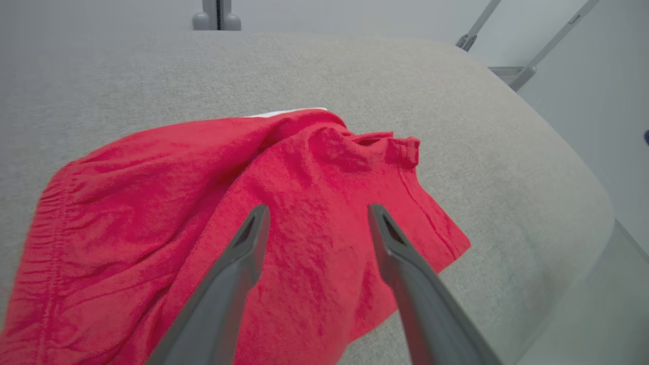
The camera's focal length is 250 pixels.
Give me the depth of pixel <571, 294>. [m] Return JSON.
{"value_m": 0.238}
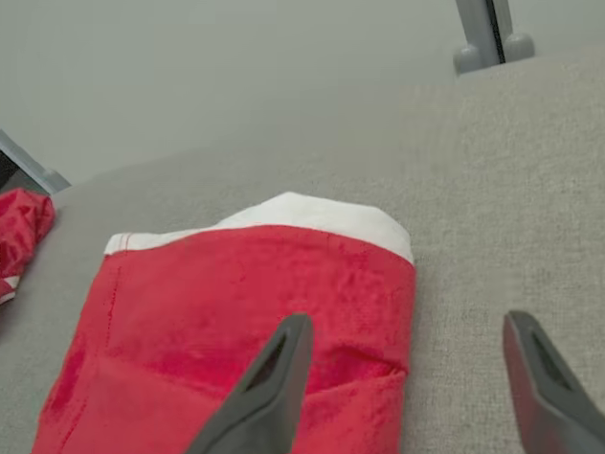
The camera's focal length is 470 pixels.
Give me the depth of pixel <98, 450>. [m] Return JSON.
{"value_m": 0.192}
